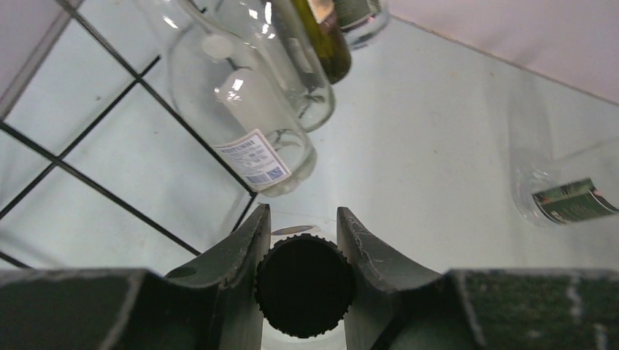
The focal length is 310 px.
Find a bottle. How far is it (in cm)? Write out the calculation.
Location: (231, 102)
Edge pixels: (186, 121), (259, 54)
Span in pixels = √((259 − 186)² + (121 − 54)²) = 99 px
Real span ≈ 8.5 cm
Depth = focal length × real span / span in pixels = 310 × 8.5 / 99 = 26.6 cm
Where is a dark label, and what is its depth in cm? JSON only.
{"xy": [570, 203], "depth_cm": 41.4}
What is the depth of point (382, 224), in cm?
40.8
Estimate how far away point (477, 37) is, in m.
0.599
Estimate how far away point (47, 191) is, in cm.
31.4
